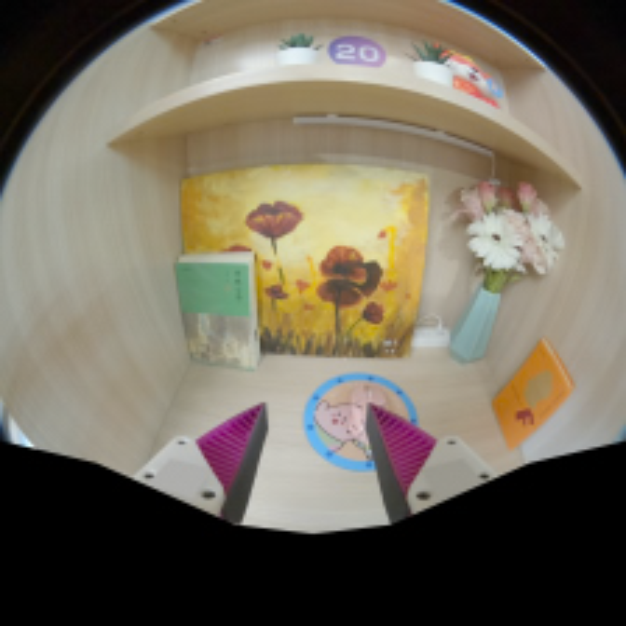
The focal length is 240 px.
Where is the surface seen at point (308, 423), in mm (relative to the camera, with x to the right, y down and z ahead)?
(-9, 202, 413)

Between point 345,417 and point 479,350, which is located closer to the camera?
point 345,417

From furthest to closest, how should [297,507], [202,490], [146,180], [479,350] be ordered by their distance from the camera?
[479,350], [146,180], [297,507], [202,490]

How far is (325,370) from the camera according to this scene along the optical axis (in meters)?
0.518

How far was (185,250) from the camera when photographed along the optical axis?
0.471m

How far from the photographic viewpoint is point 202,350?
51.4 centimetres

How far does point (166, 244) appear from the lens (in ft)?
1.338

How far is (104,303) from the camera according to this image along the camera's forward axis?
0.848 feet

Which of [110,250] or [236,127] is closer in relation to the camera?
[110,250]

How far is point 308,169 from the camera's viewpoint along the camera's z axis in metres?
0.386

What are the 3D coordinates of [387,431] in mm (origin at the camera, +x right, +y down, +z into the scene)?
(39, 64, 115)

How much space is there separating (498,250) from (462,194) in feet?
0.431

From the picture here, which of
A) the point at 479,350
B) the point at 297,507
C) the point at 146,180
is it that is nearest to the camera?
the point at 297,507

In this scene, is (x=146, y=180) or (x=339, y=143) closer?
(x=146, y=180)

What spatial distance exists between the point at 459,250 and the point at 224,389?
612 millimetres

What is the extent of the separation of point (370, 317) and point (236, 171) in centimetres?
39.6

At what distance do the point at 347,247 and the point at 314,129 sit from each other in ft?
0.811

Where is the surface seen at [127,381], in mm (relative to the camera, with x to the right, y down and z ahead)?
(-311, 116, 305)

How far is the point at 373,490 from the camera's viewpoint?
30.1 cm

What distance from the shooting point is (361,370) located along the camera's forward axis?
0.515 m

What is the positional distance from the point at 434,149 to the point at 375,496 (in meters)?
0.639

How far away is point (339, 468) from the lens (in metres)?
0.340

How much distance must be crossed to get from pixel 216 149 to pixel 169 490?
55.1cm
